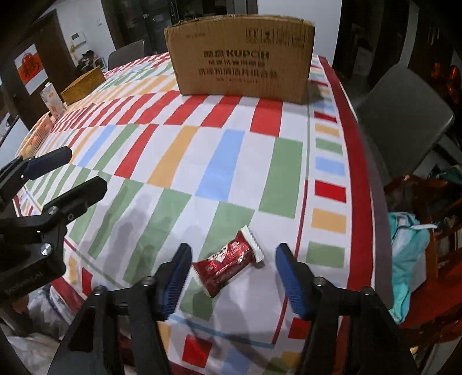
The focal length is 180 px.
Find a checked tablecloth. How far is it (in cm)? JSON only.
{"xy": [201, 161], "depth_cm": 21.3}
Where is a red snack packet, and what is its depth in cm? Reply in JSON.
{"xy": [227, 261], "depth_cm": 13.6}
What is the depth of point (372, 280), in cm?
12.7
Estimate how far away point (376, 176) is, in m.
0.183
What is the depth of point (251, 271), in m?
0.148
